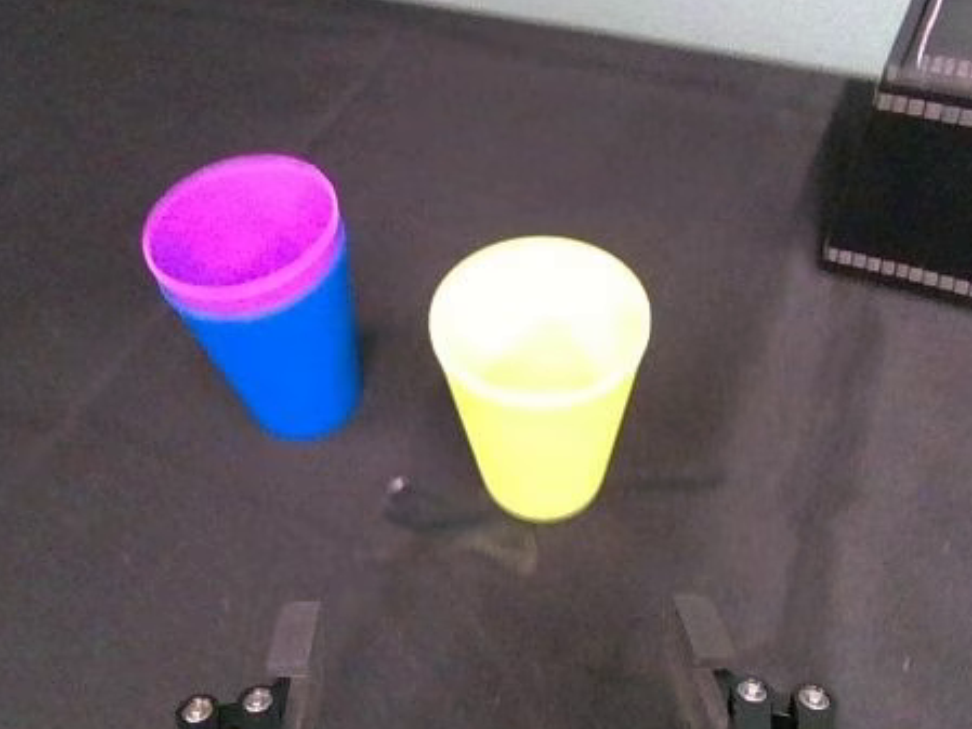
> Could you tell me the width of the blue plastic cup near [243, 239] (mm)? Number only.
58
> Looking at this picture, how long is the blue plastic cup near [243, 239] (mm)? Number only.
102
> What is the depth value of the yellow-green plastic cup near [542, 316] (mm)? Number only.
283
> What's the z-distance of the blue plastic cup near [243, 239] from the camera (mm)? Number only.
311
